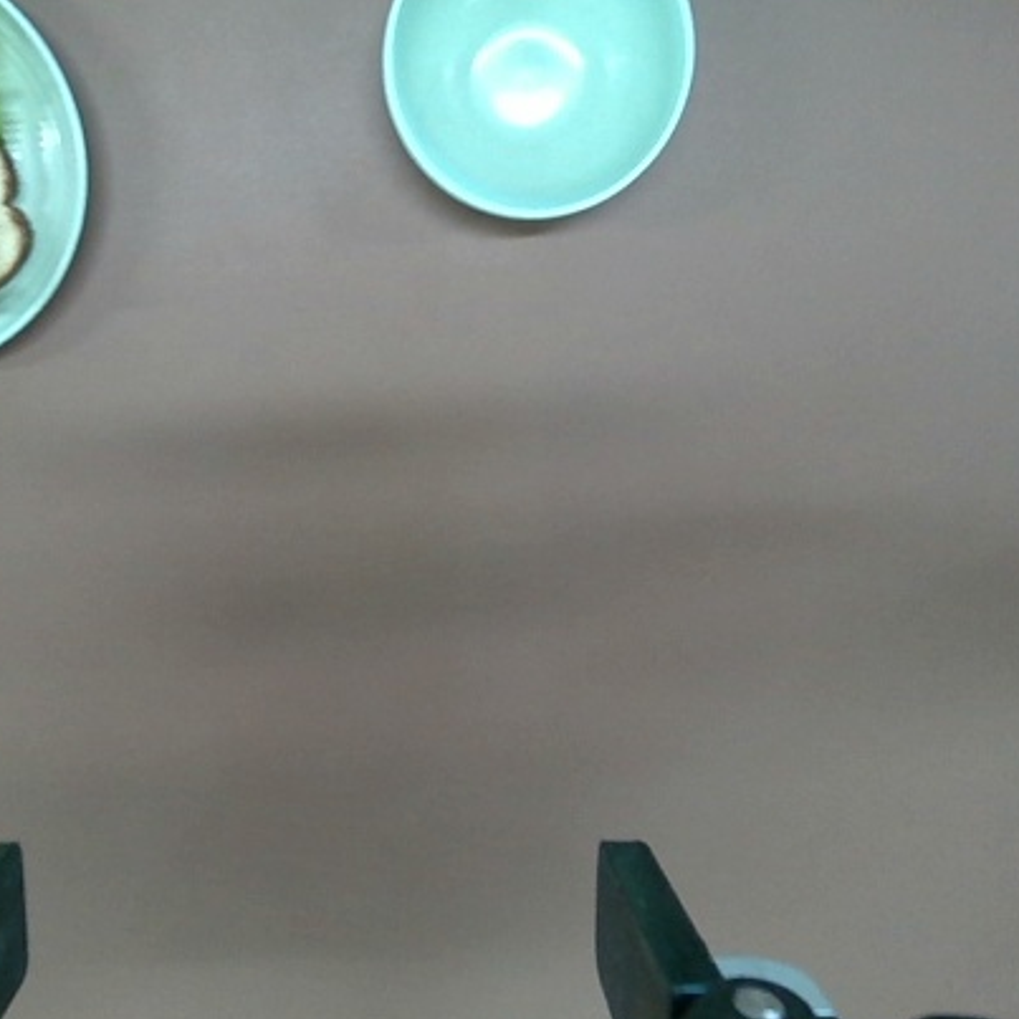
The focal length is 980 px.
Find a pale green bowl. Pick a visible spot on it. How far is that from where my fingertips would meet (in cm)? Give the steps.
Where the fingertips would meet: at (313, 864), depth ≈ 16.4 cm
Pale green bowl: at (537, 39), depth ≈ 46.1 cm
Ahead = object depth - fingertip depth = 46.1 - 16.4 = 29.7 cm
Right of the fingertips ≈ 8.7 cm
Down from the fingertips ≈ -27.7 cm
Straight-line distance = √(ahead² + right² + down²) = √(29.7² + 8.7² + (-27.7)²) = 41.5 cm
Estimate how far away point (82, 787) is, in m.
0.569
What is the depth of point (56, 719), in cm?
55.9
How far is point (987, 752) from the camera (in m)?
0.560
